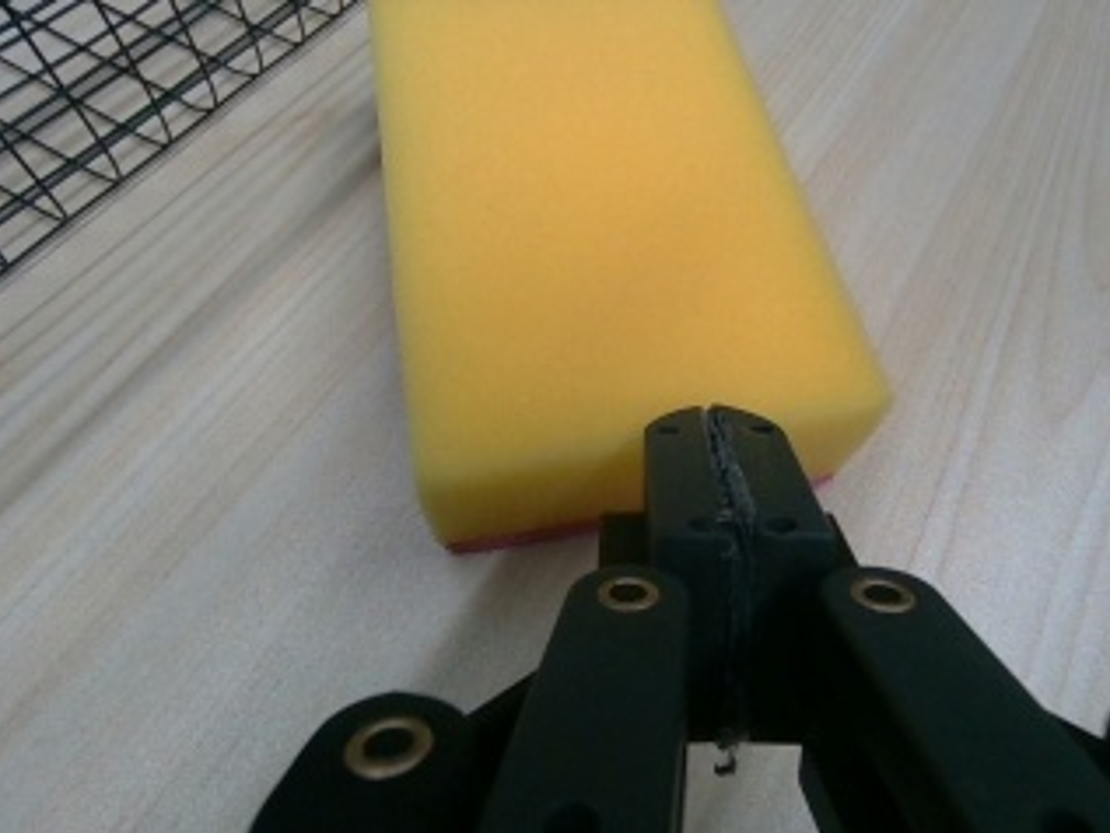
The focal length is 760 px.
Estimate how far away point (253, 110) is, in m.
0.167
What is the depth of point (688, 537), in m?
0.074
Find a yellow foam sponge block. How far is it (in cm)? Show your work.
Location: (618, 288)
Edge pixels: (393, 277), (810, 223)
Apparent span = √((810 - 393)² + (277 - 223)²) = 420 px
Physical span ≈ 6.6 cm
Depth = focal length · physical span / apparent span = 760 · 6.6 / 420 = 11.9 cm
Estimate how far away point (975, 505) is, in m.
0.141
